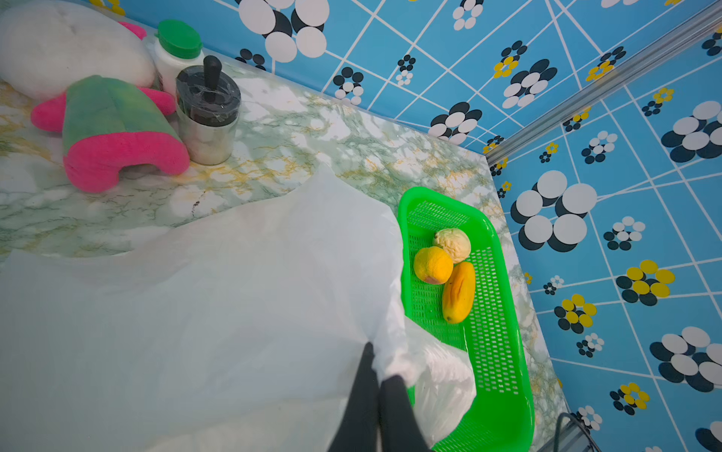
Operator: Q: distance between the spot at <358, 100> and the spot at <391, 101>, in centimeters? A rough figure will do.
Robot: approximately 8 centimeters
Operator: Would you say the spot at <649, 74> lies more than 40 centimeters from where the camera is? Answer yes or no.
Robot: yes
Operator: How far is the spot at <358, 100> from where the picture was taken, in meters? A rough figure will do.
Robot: approximately 0.60 meters
